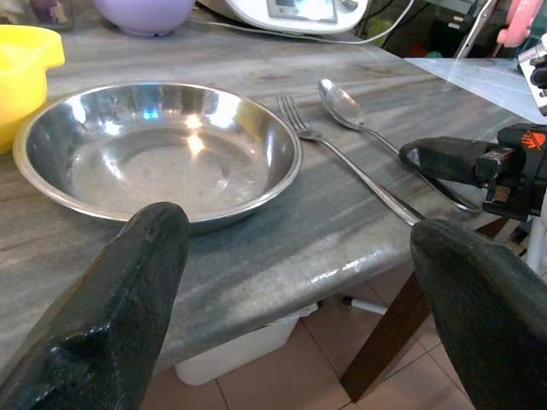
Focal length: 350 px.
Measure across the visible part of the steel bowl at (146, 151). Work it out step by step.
Actual span ~ 15.6 cm
Opposite edges: (19, 133), (297, 173)
Apparent span = sqrt((297 - 19)**2 + (173 - 133)**2) = 281 px
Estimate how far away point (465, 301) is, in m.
0.075
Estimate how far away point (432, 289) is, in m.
0.090
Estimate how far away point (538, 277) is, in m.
0.066
